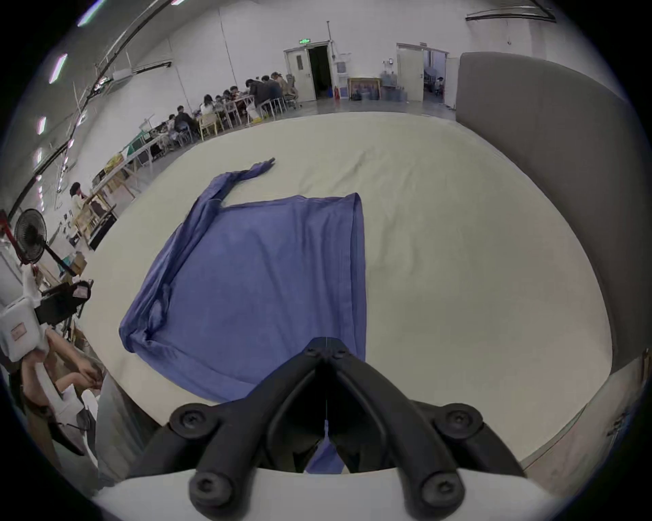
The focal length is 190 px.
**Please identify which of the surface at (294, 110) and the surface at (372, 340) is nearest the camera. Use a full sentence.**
From the camera's viewpoint, the closer of the surface at (294, 110) and the surface at (372, 340) is the surface at (372, 340).

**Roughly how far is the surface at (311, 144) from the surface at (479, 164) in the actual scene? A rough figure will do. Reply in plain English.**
Straight-line distance, the surface at (311, 144) to the surface at (479, 164): 58 cm.

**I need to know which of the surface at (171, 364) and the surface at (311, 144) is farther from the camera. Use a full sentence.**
Depth comparison of the surface at (171, 364) and the surface at (311, 144): the farther is the surface at (311, 144).

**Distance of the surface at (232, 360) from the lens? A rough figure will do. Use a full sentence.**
The z-distance from the camera to the surface at (232, 360) is 21 cm.

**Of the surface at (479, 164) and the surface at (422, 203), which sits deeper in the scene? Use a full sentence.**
Ranking the surface at (479, 164) and the surface at (422, 203) by depth, the farther comes out as the surface at (479, 164).

